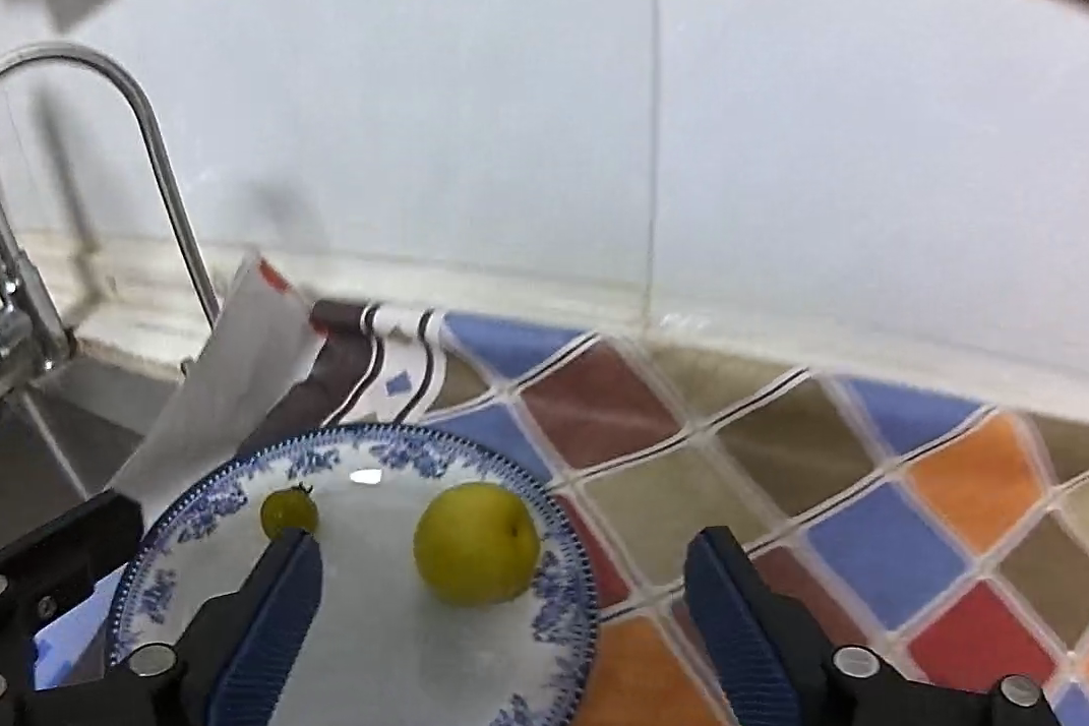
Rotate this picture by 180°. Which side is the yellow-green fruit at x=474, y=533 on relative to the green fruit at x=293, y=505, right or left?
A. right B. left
B
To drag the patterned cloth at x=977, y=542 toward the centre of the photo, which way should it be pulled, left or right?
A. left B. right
A
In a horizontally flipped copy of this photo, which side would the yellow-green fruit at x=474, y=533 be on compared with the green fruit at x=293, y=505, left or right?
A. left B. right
A
